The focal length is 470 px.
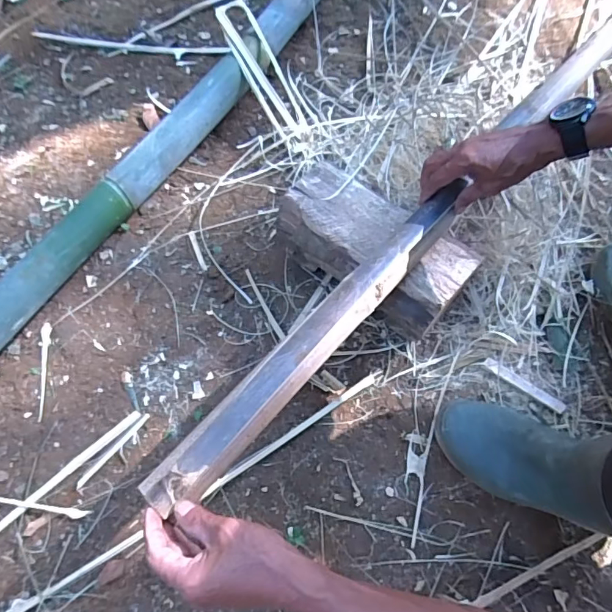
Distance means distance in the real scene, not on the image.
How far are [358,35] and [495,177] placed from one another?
0.608 meters

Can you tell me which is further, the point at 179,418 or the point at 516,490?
the point at 179,418

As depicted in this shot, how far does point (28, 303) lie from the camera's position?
69.2 centimetres

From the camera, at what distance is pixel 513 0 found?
94.6 cm

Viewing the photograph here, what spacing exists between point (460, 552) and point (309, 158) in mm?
619

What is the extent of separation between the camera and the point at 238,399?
0.448m

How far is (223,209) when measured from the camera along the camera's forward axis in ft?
2.633

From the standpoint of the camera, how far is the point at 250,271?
2.504 ft

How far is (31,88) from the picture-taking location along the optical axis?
3.164ft

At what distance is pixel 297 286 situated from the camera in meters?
0.739

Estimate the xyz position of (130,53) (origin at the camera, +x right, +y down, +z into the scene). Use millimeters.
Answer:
(-368, -530, 978)

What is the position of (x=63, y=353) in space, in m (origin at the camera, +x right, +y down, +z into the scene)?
(-0.377, 0.074, 0.725)

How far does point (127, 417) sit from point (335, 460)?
1.017ft

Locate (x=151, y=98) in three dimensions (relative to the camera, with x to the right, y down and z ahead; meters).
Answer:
(-0.305, -0.409, 0.919)

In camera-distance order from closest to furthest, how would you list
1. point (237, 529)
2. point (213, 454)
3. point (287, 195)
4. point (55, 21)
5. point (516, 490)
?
point (237, 529)
point (213, 454)
point (516, 490)
point (287, 195)
point (55, 21)

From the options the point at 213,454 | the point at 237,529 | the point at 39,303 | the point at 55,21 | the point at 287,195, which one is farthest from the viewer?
the point at 55,21

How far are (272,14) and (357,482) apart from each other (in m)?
0.826

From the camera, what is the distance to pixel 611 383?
2.116ft

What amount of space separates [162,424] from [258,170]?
0.454m

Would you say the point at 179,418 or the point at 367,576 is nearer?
the point at 367,576

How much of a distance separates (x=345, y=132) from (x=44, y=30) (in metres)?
0.717

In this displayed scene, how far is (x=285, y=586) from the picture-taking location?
33.9cm

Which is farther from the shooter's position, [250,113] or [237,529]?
[250,113]
